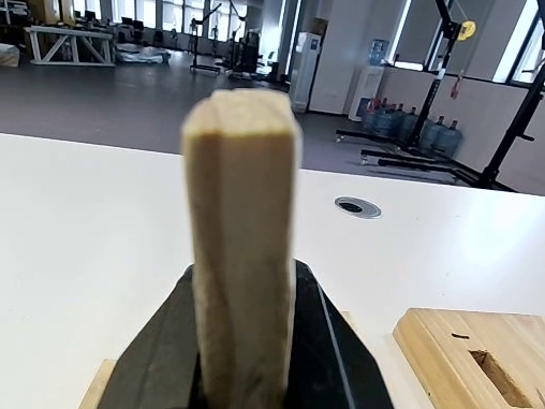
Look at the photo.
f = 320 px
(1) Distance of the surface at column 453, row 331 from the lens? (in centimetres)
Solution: 19.9 cm
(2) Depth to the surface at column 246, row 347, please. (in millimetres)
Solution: 53 mm
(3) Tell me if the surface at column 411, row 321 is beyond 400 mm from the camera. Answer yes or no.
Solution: No
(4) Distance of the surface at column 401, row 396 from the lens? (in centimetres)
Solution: 17.9 cm
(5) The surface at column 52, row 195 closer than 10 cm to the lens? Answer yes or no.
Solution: No
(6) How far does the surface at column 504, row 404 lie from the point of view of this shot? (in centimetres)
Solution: 15.5 cm
